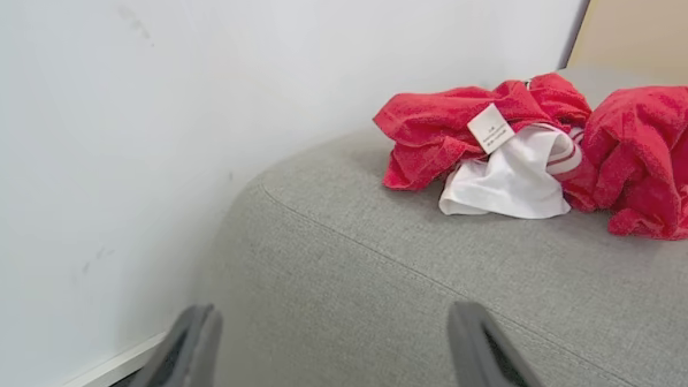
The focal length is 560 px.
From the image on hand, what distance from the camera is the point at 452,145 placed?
0.45 meters

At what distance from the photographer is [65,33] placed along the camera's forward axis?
45.3 cm

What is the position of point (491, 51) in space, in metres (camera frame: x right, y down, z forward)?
(0.303, -0.288, 1.216)

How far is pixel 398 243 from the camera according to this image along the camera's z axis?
0.45 metres

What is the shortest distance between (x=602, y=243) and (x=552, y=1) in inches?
43.68

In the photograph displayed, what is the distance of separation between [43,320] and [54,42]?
0.26m

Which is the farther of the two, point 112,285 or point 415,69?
point 415,69

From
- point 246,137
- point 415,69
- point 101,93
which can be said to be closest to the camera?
point 101,93

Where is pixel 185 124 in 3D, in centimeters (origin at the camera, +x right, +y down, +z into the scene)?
(-16.5, -7.1, 59.5)

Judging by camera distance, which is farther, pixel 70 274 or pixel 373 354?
pixel 70 274

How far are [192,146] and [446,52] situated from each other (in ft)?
1.92

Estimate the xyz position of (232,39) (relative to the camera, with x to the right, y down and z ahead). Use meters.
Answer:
(-0.116, -0.159, 0.609)

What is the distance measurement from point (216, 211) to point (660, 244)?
470 mm

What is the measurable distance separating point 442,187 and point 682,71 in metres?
1.26

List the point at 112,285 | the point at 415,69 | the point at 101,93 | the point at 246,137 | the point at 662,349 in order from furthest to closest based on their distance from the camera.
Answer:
1. the point at 415,69
2. the point at 246,137
3. the point at 112,285
4. the point at 101,93
5. the point at 662,349

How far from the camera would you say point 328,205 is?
1.586 feet

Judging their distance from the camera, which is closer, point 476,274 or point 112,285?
point 476,274

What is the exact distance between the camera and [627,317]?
38.7 cm

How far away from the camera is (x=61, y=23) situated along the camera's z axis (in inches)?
17.68

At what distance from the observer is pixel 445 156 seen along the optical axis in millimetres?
456

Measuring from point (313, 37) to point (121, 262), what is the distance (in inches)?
13.95

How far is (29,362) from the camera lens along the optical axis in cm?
52.8

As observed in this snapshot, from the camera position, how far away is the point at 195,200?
2.122ft
